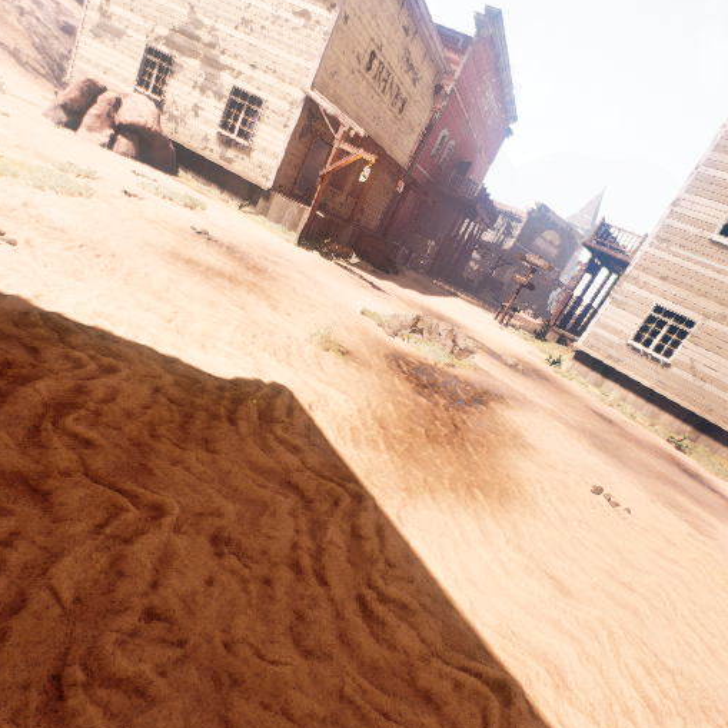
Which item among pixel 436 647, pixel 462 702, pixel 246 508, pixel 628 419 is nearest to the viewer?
pixel 462 702

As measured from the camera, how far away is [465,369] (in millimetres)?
8564

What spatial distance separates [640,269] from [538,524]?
1434 cm

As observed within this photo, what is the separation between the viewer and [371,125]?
1830 centimetres

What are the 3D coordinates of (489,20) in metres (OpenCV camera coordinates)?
(6.04, -16.49, 22.22)

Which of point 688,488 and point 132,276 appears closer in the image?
point 132,276

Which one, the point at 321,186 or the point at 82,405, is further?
the point at 321,186

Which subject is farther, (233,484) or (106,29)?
(106,29)

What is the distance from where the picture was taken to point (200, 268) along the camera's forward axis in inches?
261

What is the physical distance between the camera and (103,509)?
7.11ft

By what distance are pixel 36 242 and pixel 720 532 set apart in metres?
9.68

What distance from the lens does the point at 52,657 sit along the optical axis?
61.2 inches

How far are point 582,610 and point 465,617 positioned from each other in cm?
119

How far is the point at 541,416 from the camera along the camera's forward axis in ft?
25.8

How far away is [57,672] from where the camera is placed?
1.52 meters

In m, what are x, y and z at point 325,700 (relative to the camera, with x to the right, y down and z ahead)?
(-0.16, 1.37, 1.84)

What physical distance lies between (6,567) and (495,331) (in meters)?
17.0

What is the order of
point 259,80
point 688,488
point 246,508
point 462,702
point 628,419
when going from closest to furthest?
point 462,702 < point 246,508 < point 688,488 < point 628,419 < point 259,80

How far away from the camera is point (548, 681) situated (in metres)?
2.49

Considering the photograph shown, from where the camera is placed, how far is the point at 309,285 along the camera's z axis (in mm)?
9279

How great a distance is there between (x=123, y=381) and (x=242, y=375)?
3.52 ft

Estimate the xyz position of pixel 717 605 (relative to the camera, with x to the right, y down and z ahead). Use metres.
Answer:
(3.34, 2.29, 4.32)

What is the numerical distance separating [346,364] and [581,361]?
13.3 m
